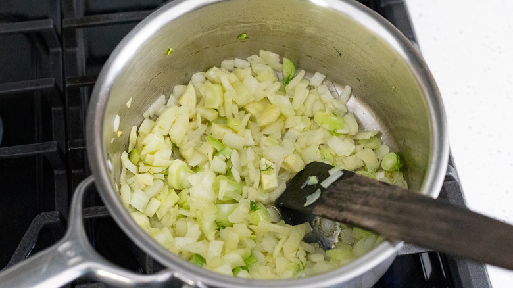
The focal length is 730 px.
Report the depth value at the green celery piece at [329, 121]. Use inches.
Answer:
It's 19.4 in away.
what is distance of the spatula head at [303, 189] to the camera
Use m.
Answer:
Roughly 0.451 m.
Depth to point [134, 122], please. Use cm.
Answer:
About 48.6 cm.
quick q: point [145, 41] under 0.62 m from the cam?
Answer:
Yes
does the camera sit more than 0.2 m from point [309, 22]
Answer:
Yes
